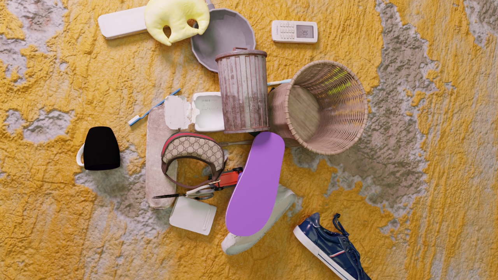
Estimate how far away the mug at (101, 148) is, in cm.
90.0
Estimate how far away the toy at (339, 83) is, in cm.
104.9
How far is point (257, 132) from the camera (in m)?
1.002
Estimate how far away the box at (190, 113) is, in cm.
94.6
